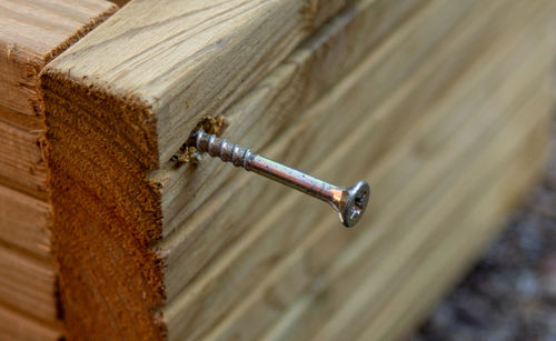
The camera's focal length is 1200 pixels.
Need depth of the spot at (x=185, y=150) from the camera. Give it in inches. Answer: The distance from the camera to the spot at (x=185, y=150) comes out to 9.2 in.
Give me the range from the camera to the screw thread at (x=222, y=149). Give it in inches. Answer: The depth of the screw thread at (x=222, y=149) is 9.1 in.
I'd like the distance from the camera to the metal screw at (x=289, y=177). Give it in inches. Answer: The distance from the camera to the metal screw at (x=289, y=177) is 9.0 in.
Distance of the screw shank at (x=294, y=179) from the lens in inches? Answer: The screw shank at (x=294, y=179) is at a depth of 9.0 in.
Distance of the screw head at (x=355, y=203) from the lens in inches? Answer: The camera is separated from the screw head at (x=355, y=203) by 9.1 in.
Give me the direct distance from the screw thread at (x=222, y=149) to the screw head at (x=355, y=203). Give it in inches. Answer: The estimated distance from the screw head at (x=355, y=203) to the screw thread at (x=222, y=149) is 1.1 in.
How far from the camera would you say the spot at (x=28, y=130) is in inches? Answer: The camera sees the spot at (x=28, y=130) at a depth of 9.5 in.
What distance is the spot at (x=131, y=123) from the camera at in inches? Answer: From where the picture was taken, the spot at (x=131, y=123) is about 8.6 in away.
